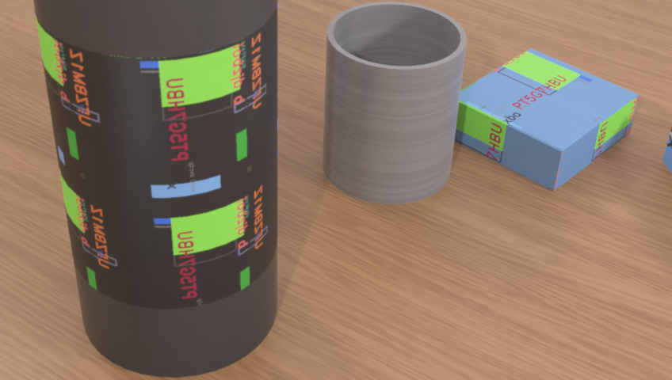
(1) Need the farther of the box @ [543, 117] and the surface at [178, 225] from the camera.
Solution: the box @ [543, 117]
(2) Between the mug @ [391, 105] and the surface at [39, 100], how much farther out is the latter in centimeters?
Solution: ~10.5 cm
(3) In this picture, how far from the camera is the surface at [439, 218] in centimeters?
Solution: ~53.7 cm
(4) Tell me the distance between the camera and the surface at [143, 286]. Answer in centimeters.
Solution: ~41.3 cm
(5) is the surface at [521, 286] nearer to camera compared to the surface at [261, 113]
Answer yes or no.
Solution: no
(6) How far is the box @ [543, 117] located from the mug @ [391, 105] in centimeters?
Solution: ~10.3 cm
